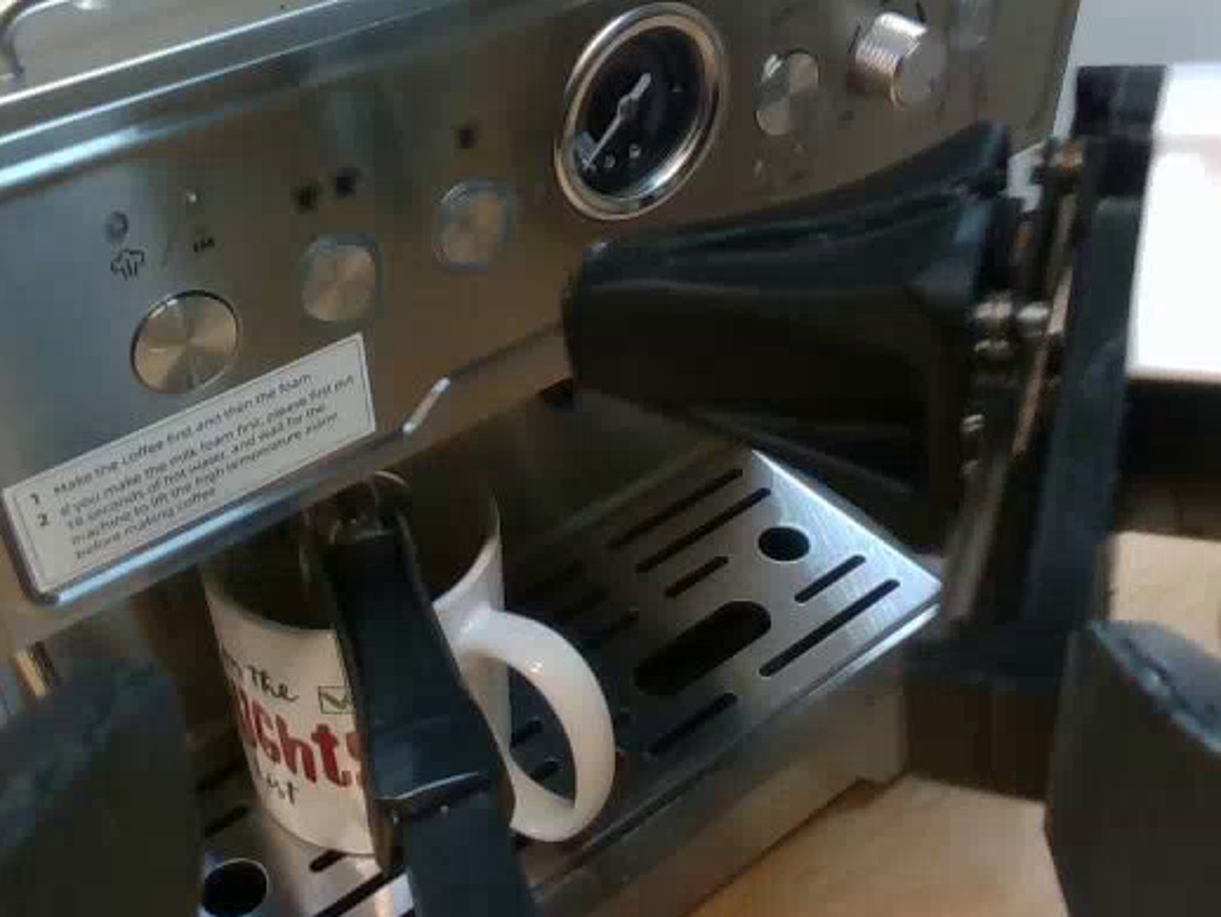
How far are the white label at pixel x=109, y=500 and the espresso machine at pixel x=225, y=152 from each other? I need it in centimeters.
6.5 centimeters

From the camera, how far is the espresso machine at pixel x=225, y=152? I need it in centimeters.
23.0 centimeters

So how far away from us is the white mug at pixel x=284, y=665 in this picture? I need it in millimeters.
365 millimeters

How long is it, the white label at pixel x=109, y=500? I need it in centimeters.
6.8 centimeters

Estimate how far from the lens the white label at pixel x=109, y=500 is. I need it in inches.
9.8 inches

